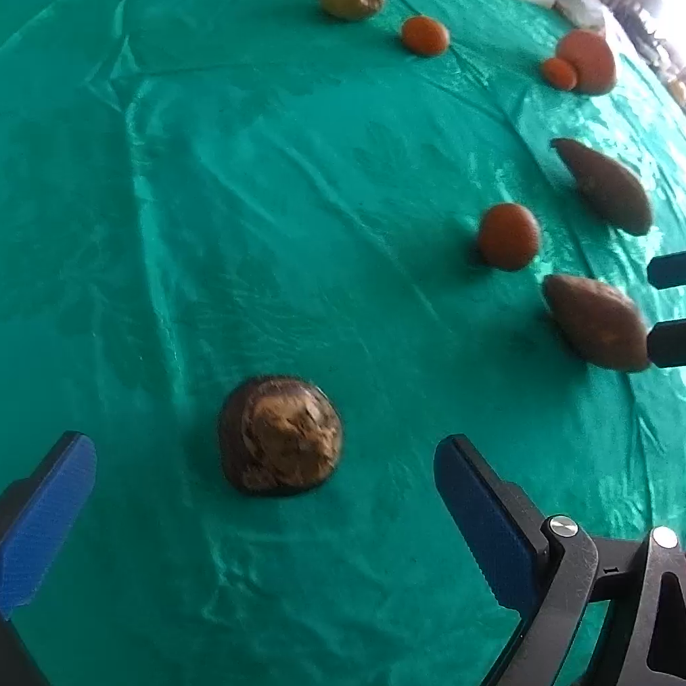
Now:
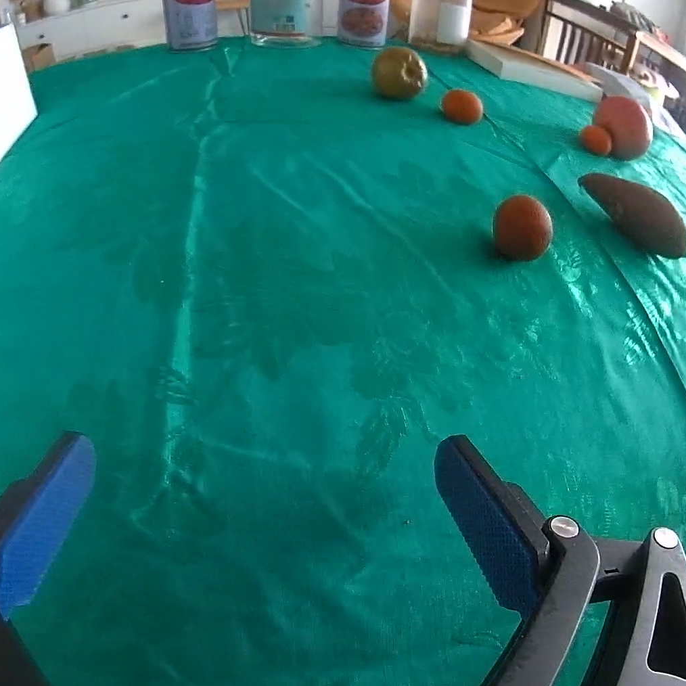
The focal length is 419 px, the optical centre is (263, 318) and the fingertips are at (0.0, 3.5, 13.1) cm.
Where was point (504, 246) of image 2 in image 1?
[490, 258]
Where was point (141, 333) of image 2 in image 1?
[141, 435]
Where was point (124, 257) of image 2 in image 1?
[83, 324]
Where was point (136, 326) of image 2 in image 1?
[132, 425]
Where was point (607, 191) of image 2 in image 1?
[581, 161]
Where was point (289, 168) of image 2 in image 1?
[244, 149]
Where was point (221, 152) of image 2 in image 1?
[156, 129]
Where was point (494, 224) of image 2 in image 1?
[480, 229]
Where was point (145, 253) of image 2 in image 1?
[107, 315]
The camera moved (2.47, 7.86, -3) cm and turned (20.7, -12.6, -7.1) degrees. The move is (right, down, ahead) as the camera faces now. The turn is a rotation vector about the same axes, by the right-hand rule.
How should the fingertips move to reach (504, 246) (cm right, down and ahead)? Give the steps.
Match in image 1: (490, 258)
Lens distortion: significant, but it mostly cancels in the depth
With the camera's turn undone = (490, 258) rotated by (-20.7, 12.6, 7.1) degrees = (634, 456)
Parallax in y = 456 − 246 = 210 px
Pixels from centre = 456 − 318 = 138 px
Depth = (focal length × move down − pixels from centre × move ahead) ÷ parallax = (419 × 7.86 − 138 × (-3)) ÷ 210 = (3293.34 − (-414)) ÷ 210 = 3707.34 ÷ 210 = 17.7 cm
Right of the camera ≈ 11.8 cm
Down from the camera ≈ -3.5 cm
Offset = (right, down, depth) − fingertips = (11.8, -3.5, 17.7) − (0.0, 3.5, 13.1) = (11.8, -7.0, 4.6) cm
Would the fingertips close on that exact spot? no
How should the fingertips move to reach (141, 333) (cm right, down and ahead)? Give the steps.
Match in image 1: (141, 435)
Lens distortion: small
With the camera's turn undone = (141, 435) rotated by (-20.7, 12.6, 7.1) degrees = (199, 601)
Parallax in y = 601 − 333 = 268 px
Pixels from centre = 601 − 318 = 283 px
Depth = (focal length × move down − pixels from centre × move ahead) ÷ parallax = (419 × 7.86 − 283 × (-3)) ÷ 268 = (3293.34 − (-849)) ÷ 268 = 4142.34 ÷ 268 = 15.5 cm
Right of the camera = (x − centre x) × depth ÷ focal length = (141 − 263) × 15.5 ÷ 419 = -4.5 cm
Down from the camera = (y − centre y) × depth ÷ focal length = (333 − 318) × 15.5 ÷ 419 = 0.6 cm
Offset = (right, down, depth) − fingertips = (-4.5, 0.6, 15.5) − (0.0, 3.5, 13.1) = (-4.5, -2.9, 2.4) cm
Would the fingertips close on that exact spot? no
